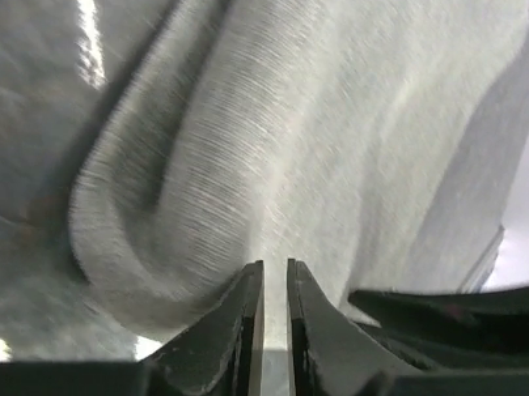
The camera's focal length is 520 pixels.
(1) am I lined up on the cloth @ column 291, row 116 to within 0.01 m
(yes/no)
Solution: no
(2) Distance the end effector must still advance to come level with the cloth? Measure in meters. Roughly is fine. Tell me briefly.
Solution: 0.04 m in the pointing direction.
